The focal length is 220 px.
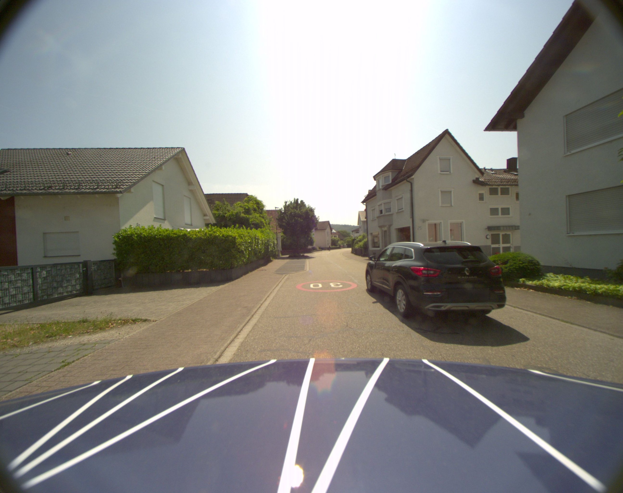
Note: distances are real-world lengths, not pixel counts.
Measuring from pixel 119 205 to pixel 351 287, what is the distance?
1117 centimetres

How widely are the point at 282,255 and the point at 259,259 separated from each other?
19.1m

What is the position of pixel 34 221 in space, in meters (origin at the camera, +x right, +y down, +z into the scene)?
(-12.44, -1.21, 9.78)

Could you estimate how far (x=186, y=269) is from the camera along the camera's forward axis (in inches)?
396

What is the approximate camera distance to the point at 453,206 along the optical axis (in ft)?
55.8

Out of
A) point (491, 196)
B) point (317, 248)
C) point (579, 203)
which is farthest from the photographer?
point (317, 248)

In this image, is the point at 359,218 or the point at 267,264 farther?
the point at 359,218

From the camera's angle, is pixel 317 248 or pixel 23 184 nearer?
pixel 23 184

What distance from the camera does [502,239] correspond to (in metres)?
17.8

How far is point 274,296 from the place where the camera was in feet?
25.2

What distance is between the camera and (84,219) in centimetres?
995

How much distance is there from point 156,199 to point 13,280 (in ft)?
25.5

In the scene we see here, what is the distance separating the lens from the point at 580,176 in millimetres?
7090

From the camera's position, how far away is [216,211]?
23602 millimetres

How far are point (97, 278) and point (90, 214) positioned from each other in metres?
3.23

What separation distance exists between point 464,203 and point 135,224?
21909mm

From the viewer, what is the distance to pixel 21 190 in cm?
944

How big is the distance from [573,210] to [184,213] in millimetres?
20290

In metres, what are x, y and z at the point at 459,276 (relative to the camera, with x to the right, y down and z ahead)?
(2.27, 0.43, 3.37)

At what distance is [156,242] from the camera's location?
9788mm

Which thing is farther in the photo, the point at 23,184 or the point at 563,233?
the point at 23,184

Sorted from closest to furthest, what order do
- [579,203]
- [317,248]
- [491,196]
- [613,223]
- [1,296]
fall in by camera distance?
[1,296] < [613,223] < [579,203] < [491,196] < [317,248]

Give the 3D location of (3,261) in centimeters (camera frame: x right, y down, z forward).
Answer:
(-1365, 54, 966)
